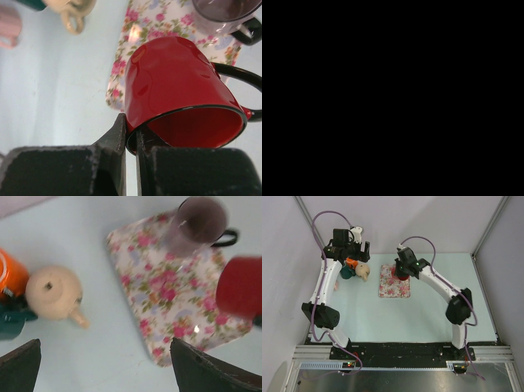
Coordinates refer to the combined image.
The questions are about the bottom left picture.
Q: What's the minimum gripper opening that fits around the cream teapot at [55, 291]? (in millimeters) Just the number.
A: 95
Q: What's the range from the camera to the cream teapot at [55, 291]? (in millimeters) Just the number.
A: 365
